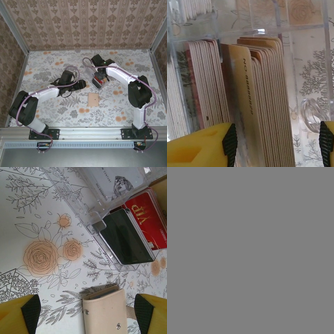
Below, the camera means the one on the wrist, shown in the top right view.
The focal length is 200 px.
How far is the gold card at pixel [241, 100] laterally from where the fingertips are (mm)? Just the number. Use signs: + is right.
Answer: -19
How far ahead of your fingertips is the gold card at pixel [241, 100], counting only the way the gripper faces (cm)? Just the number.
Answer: 1.2
